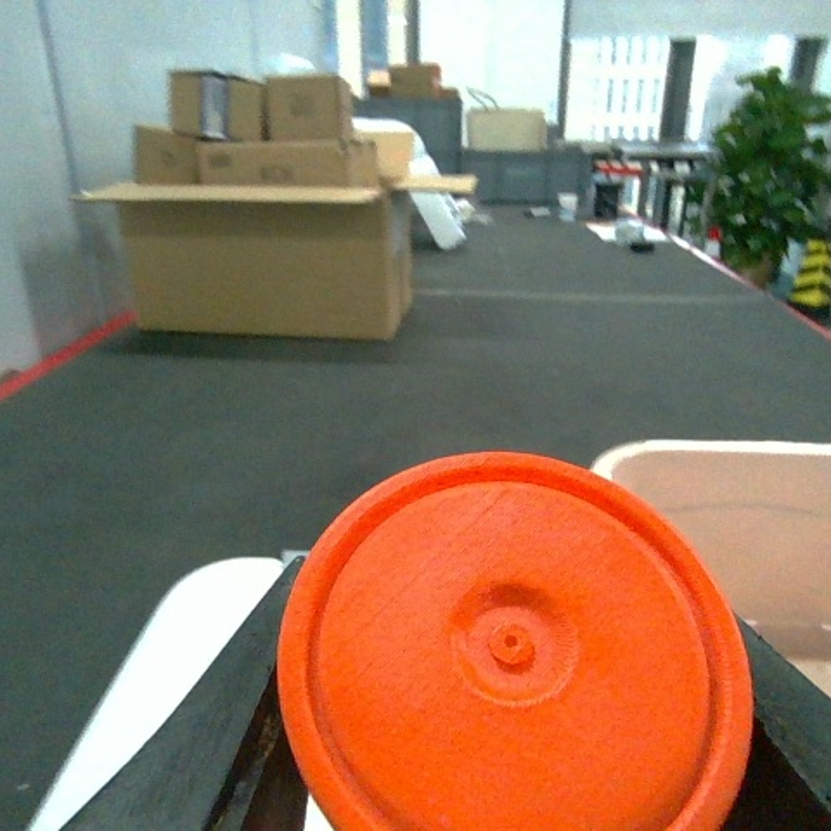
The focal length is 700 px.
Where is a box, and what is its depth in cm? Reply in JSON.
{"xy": [309, 104], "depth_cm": 107.9}
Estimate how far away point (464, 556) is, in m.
0.07
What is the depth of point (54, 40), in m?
1.11
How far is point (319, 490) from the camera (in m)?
0.72
